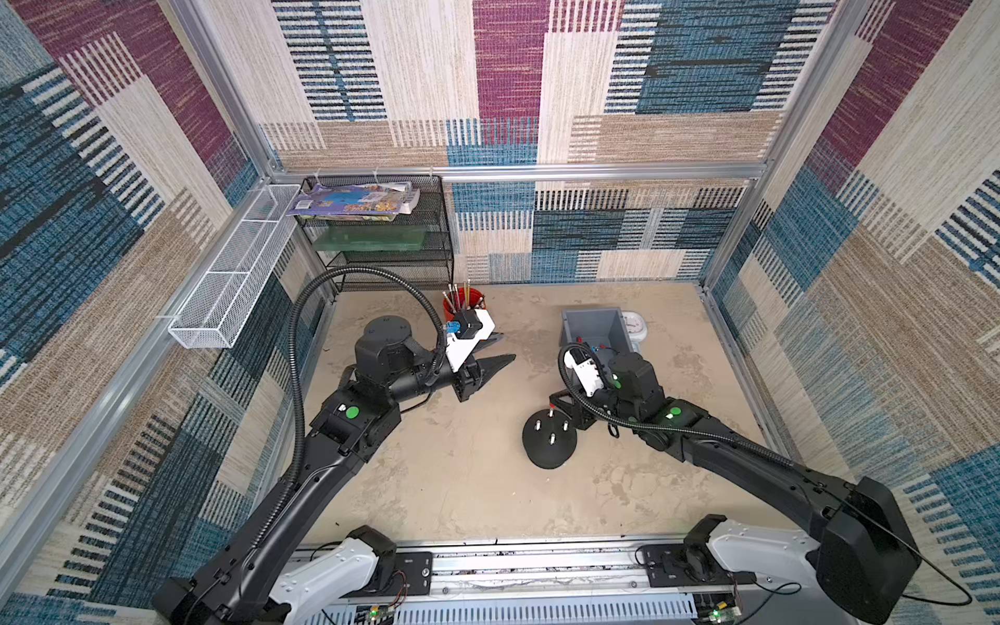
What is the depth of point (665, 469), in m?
0.879
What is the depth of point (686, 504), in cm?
82.9
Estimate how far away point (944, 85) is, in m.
0.587
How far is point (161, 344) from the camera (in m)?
0.620
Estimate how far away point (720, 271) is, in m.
1.207
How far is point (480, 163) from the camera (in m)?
0.955
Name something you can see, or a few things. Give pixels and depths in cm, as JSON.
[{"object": "white wire mesh basket", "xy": [208, 319], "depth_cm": 70.5}, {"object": "colourful book on shelf", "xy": [384, 201], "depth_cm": 83.1}, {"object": "black wire shelf rack", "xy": [403, 249], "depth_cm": 95.7}, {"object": "red pen cup", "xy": [462, 300], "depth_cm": 102.2}]
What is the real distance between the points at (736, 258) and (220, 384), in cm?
131.1
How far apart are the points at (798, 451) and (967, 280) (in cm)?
49.4
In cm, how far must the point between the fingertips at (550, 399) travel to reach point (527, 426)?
10.8
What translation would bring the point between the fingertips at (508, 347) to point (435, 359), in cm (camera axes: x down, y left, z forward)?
1.2, 10.4, -6.9
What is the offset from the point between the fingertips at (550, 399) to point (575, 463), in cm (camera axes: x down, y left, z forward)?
16.0, -6.5, 8.5
